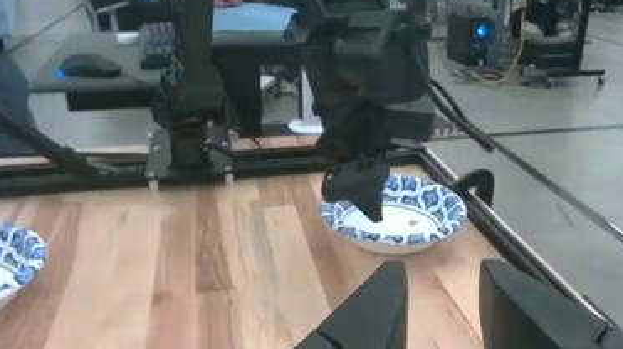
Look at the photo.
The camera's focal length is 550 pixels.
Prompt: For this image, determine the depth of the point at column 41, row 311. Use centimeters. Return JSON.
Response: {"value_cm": 57.5}

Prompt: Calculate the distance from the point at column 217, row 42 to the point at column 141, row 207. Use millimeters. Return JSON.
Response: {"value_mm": 484}

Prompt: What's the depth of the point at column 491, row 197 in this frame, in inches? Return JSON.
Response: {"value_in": 31.4}

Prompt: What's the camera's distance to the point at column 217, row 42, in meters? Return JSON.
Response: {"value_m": 1.148}

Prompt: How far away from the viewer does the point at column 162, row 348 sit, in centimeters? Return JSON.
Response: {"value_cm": 51.7}

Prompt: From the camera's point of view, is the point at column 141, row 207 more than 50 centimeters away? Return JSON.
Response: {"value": true}

